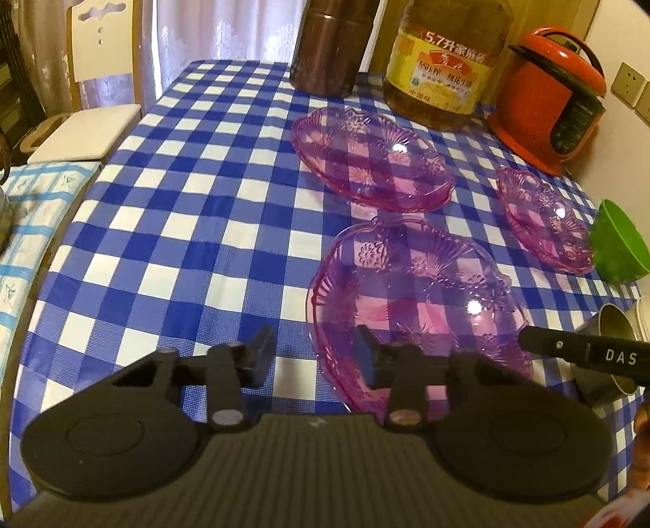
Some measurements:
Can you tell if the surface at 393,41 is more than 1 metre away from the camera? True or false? False
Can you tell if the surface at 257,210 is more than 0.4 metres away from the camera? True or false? False
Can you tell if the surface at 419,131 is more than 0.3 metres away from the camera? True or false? True
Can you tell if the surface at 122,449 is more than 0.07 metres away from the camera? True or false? False
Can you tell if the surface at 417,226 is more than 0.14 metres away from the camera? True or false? True
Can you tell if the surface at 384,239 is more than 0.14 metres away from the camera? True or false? True
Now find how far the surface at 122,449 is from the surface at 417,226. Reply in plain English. approx 0.273 metres
